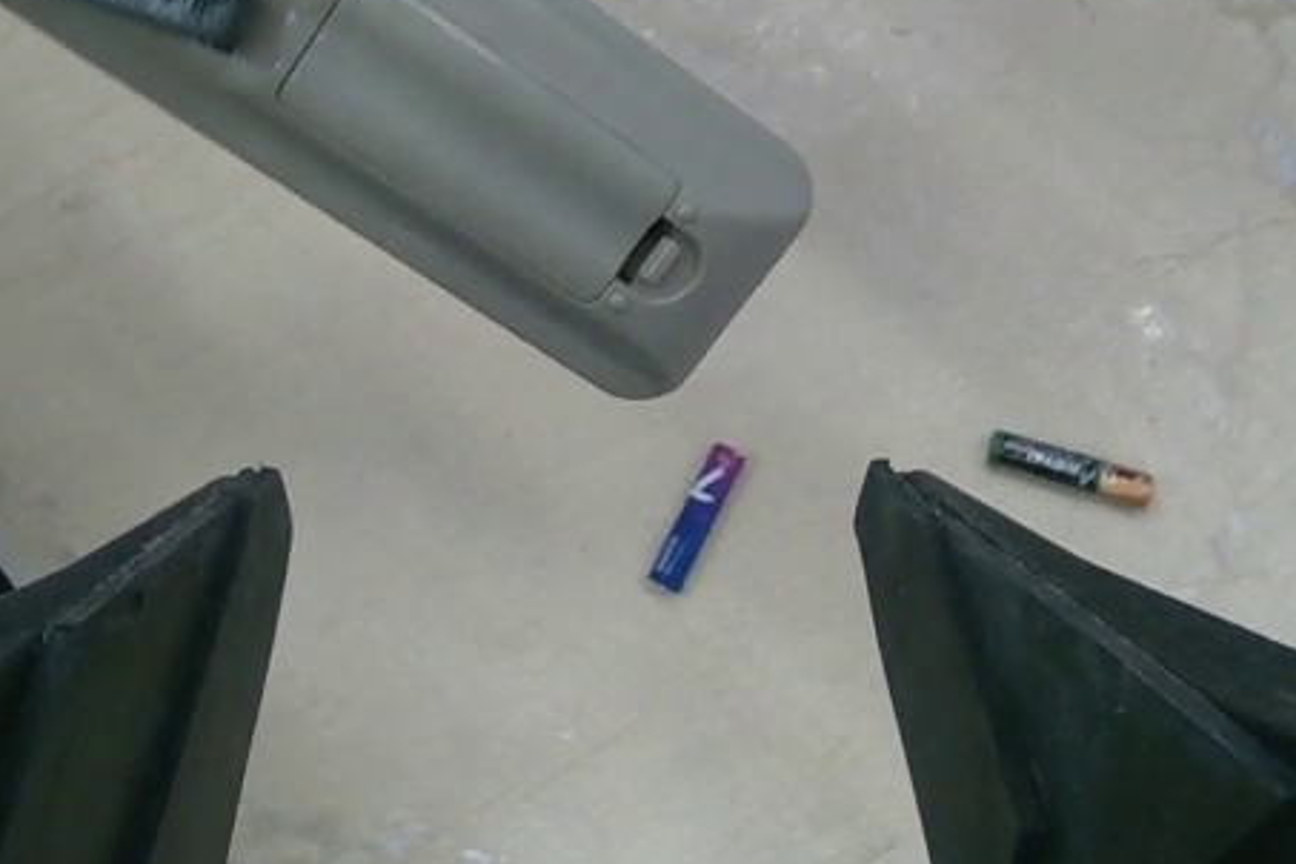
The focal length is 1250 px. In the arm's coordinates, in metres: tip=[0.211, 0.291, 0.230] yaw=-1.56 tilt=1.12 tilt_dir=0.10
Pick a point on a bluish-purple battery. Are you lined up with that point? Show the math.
Bluish-purple battery: at (725, 462)
Spot straight below the gripper: (722, 566)
Gap right in the image ≈ 0.002 m
Gap up in the image ≈ 0.028 m
Image right, in the arm's axes = (cos(yaw), sin(yaw)) = (cos(-1.56), sin(-1.56)) = (0.011, -1.000)
Image up, in the arm's axes = (-sin(yaw), cos(yaw)) = (1.000, 0.011)
Move = gap right × image right + gap up × image up = 0.002 × (0.011, -1.000) + 0.028 × (1.000, 0.011) = (0.028, -0.002) m
Target = tip + move = (0.211, 0.291) + (0.028, -0.002) = (0.239, 0.289) m
Distance to move = √(0.028² + (-0.002)²) = 0.028 m
Lined up (within 0.02 m)? 0.028 ≥ 0.02, so no
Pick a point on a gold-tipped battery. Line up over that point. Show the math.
Gold-tipped battery: at (1019, 453)
Spot straight below the gripper: (722, 566)
Gap right in the image ≈ 0.083 m
Gap up in the image ≈ 0.028 m
Image right, in the arm's axes = (cos(yaw), sin(yaw)) = (cos(-1.56), sin(-1.56)) = (0.011, -1.000)
Image up, in the arm's axes = (-sin(yaw), cos(yaw)) = (1.000, 0.011)
Move = gap right × image right + gap up × image up = 0.083 × (0.011, -1.000) + 0.028 × (1.000, 0.011) = (0.029, -0.083) m
Target = tip + move = (0.211, 0.291) + (0.029, -0.083) = (0.240, 0.208) m
Distance to move = √(0.029² + (-0.083)²) = 0.088 m
Lined up already (within 0.02 m)? 0.088 ≥ 0.02, so no
